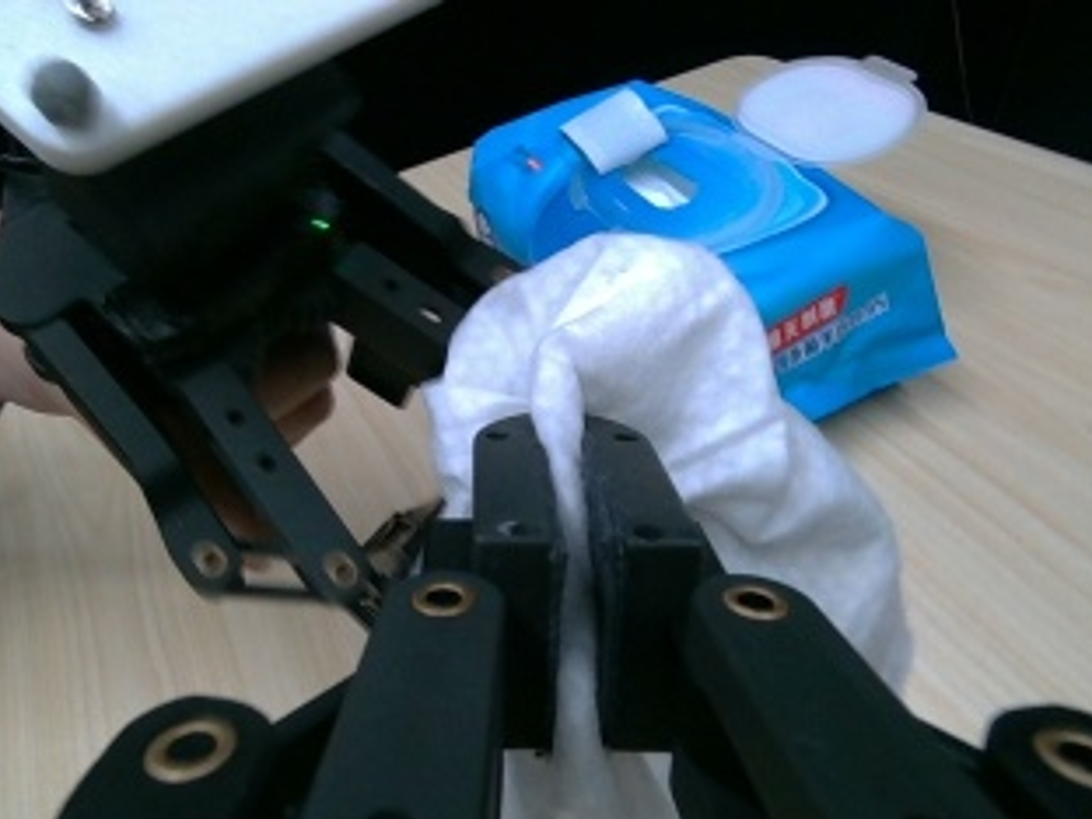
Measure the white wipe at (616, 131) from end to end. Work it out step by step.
Physical size ≈ 3.9 cm
Opposite edges: (586, 152), (650, 109)
Apparent size = sqrt((650 - 586)^2 + (152 - 109)^2) = 77 px
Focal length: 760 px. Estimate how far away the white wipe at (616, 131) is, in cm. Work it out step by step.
Depth = focal length * physical size / apparent size = 760 * 3.9 / 77 = 38.5 cm
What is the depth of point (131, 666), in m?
0.27
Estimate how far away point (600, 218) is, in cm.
33.4
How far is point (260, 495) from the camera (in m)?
0.13
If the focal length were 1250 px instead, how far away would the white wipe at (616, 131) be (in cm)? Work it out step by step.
Depth = focal length * physical size / apparent size = 1250 * 3.9 / 77 = 63.3 cm
